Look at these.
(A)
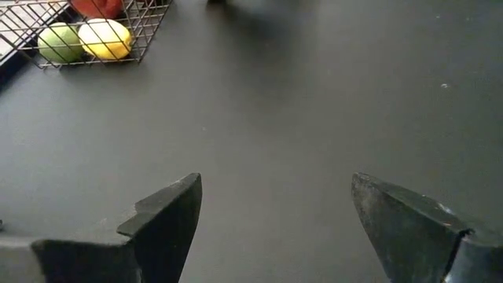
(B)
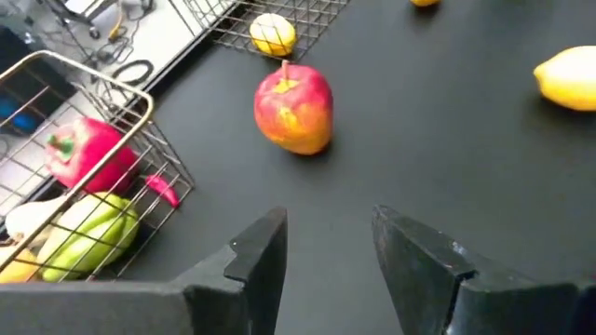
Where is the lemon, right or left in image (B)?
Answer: Right
